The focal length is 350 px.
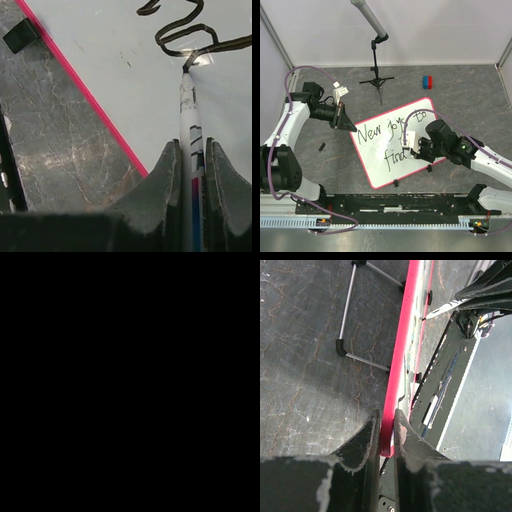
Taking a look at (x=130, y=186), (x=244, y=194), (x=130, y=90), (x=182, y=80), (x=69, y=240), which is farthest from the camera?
(x=130, y=186)

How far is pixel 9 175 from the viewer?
279mm

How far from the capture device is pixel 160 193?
3.50 inches

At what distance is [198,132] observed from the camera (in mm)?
144

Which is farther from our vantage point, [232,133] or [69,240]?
[232,133]

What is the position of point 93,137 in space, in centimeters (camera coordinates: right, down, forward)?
(-2.2, 0.8, 27.0)

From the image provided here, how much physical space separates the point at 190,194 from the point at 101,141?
0.18 meters

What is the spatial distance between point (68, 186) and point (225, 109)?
5.63 inches

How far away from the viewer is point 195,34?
0.566 feet

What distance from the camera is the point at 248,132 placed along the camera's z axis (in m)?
0.18

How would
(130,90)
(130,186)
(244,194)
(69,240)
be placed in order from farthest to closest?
(130,186) → (130,90) → (244,194) → (69,240)

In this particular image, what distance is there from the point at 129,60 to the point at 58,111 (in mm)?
84

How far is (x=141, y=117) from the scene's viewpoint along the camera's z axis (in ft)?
0.73

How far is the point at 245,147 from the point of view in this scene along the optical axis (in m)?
0.19

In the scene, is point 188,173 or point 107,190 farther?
point 107,190

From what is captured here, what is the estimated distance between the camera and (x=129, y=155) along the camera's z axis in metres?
0.24

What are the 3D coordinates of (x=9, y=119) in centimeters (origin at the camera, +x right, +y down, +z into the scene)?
(-8.0, -0.5, 27.2)

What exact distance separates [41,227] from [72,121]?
0.770 ft

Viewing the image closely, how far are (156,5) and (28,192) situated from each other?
0.17 metres

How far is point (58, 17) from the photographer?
0.22 metres

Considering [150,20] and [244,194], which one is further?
[150,20]

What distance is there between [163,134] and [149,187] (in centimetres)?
12.6

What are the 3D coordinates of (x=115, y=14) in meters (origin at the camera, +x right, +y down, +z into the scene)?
(-0.005, -0.061, 0.196)
